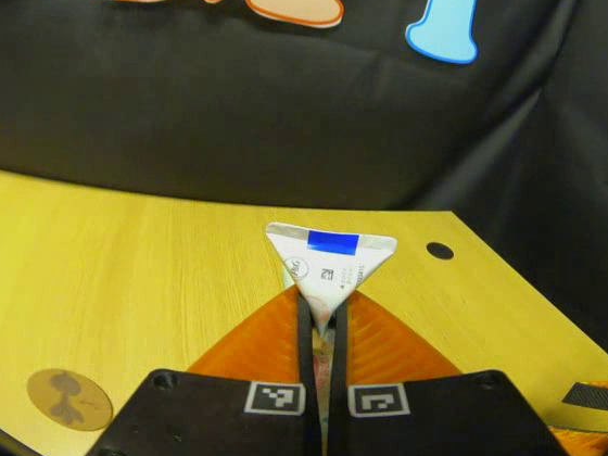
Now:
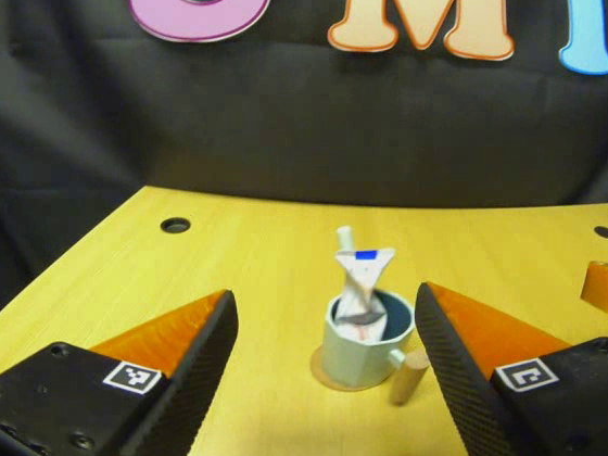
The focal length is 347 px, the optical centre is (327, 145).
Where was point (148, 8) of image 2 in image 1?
out of view
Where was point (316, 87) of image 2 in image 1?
[75, 44]
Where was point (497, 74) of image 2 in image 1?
[316, 45]
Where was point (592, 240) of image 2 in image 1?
[420, 260]
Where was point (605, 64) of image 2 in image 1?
[465, 52]
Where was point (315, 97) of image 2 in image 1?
[74, 57]
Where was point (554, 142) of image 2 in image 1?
[381, 137]
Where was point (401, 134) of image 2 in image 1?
[172, 109]
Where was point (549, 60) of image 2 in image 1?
[392, 36]
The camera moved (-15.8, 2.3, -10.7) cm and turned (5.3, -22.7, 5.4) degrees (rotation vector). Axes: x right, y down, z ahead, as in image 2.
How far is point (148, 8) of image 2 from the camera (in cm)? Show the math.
Same point in image 1: out of view, so can't triangulate
Depth: about 49.5 cm
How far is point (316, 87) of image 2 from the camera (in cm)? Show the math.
Same point in image 1: (75, 44)
Lens distortion: too large to triangulate
Depth: about 57.0 cm
